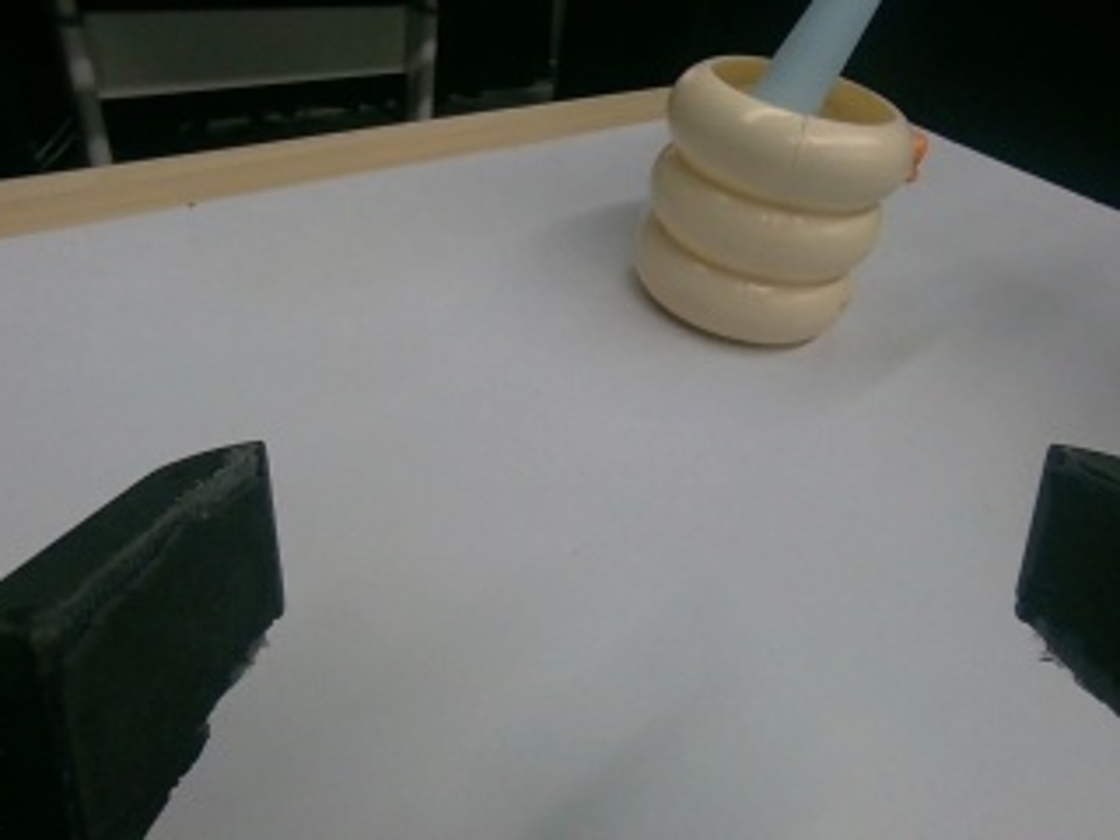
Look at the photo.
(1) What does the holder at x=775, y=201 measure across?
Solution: Close to 9.7 cm.
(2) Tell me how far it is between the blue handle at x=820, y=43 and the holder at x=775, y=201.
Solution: It comes to 6.7 cm.
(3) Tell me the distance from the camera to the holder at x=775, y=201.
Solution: Close to 29.5 cm.
